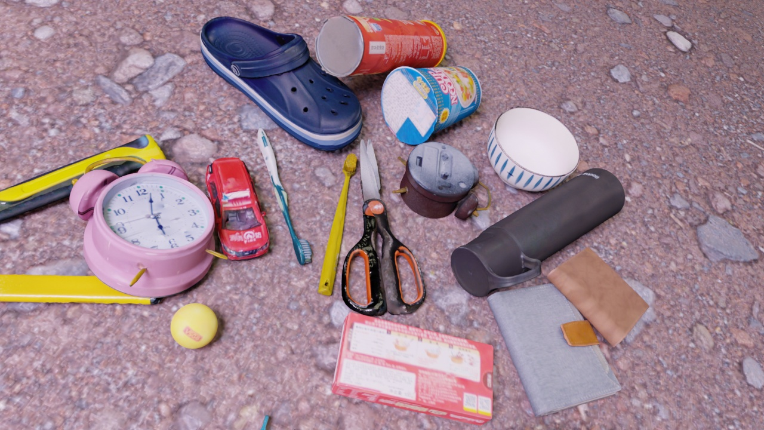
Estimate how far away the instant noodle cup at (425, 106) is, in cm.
71.9
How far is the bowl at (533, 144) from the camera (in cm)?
71.1
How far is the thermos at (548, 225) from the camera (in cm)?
63.7
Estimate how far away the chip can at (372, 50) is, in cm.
70.8
